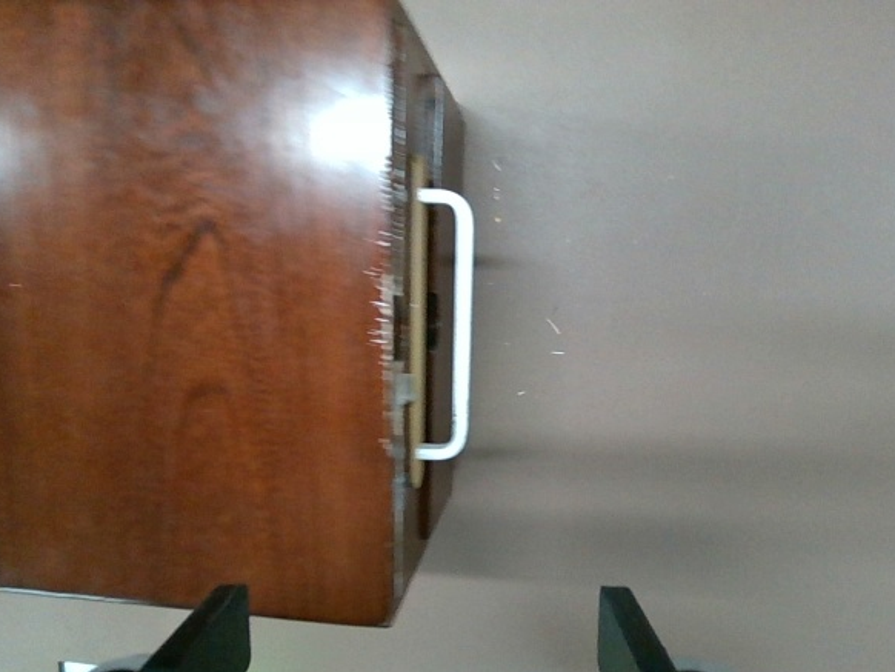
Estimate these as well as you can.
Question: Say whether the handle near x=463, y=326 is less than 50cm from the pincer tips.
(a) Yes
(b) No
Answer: a

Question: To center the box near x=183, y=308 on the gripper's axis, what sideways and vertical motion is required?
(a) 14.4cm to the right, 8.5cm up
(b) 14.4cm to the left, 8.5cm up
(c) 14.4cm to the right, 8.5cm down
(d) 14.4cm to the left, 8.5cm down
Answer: b

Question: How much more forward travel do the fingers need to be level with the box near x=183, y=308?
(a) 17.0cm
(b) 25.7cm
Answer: a

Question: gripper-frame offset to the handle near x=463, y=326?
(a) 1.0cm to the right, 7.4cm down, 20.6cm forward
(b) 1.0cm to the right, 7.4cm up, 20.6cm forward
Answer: b

